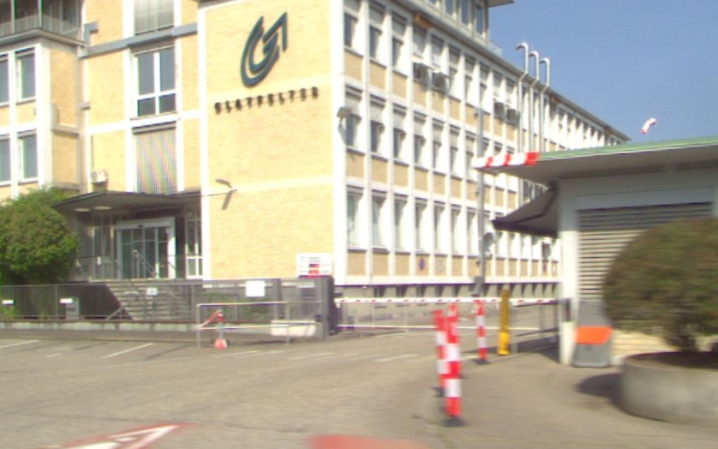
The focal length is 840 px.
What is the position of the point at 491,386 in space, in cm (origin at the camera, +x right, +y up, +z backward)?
(181, -214, -1138)

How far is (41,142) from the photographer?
117 feet

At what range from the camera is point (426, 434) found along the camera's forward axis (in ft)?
26.5

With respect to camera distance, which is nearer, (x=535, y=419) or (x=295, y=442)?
(x=295, y=442)

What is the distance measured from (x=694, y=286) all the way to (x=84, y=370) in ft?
35.8

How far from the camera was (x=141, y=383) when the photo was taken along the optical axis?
1281cm

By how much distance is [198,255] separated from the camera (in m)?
34.1

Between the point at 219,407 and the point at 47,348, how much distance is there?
12.1 meters

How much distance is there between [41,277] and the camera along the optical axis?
1243 inches

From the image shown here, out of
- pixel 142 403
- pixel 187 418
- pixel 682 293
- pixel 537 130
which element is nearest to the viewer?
pixel 682 293

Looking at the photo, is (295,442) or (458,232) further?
(458,232)

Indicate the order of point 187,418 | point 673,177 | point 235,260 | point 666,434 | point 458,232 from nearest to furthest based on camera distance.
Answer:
point 666,434
point 187,418
point 673,177
point 235,260
point 458,232

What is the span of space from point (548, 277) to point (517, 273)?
5177 mm

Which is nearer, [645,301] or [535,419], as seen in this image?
[535,419]

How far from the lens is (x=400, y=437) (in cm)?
809

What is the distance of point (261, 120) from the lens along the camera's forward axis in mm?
30511

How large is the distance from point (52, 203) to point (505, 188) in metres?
21.3

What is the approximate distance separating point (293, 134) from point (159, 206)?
830 cm

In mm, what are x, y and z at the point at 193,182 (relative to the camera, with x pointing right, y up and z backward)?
(-6730, 1630, -34304)

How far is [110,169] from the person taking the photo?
120ft

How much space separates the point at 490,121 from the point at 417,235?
8814 mm

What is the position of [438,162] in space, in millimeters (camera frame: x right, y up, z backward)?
(3398, 2536, -36385)

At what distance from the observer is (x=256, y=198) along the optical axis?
30454mm
